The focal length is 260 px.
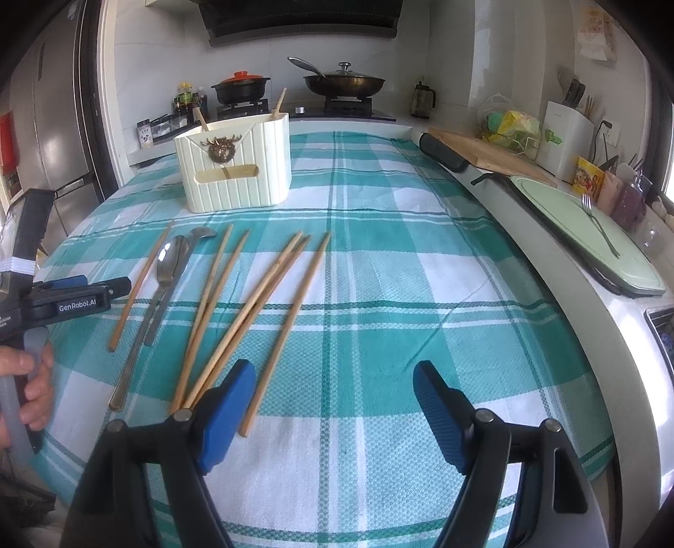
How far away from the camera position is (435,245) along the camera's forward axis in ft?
0.936

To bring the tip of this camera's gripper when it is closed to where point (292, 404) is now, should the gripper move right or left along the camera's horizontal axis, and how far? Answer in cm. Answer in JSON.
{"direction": "left", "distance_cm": 2.7}

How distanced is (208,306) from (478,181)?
0.404 m

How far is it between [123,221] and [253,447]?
0.461 meters

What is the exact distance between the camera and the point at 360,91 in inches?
29.12

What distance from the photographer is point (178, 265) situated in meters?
0.239

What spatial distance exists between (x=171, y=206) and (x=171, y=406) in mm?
364

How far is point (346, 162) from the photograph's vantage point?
0.494m

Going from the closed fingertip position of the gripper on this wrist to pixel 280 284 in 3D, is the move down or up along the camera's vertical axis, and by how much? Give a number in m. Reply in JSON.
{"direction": "up", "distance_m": 0.043}

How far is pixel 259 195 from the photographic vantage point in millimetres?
336

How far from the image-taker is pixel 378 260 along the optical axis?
262mm

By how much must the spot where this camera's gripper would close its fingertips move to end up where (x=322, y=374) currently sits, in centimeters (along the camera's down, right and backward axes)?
(2.1, -0.8, -4.4)

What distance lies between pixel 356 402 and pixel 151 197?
0.535 m

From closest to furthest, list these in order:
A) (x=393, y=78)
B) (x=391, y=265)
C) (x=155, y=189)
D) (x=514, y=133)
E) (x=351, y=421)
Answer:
(x=351, y=421)
(x=391, y=265)
(x=155, y=189)
(x=514, y=133)
(x=393, y=78)

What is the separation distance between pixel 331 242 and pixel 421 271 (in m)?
0.104

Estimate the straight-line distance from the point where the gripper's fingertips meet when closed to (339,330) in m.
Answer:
0.072

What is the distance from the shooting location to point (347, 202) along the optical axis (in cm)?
35.4

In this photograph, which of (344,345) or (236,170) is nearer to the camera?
(344,345)

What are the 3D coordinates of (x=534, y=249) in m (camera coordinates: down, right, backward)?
(-0.051, 0.243, -0.239)

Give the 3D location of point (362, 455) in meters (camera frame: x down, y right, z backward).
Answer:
(0.097, 0.018, -0.132)

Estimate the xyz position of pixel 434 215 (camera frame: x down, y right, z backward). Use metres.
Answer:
(-0.109, 0.145, -0.338)

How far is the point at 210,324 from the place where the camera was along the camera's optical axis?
201mm

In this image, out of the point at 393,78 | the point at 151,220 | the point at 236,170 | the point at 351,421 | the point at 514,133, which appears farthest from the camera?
the point at 393,78

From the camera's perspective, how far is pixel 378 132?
0.677m

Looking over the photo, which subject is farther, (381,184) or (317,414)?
(381,184)

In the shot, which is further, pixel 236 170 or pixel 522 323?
pixel 236 170

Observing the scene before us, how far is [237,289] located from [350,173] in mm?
325
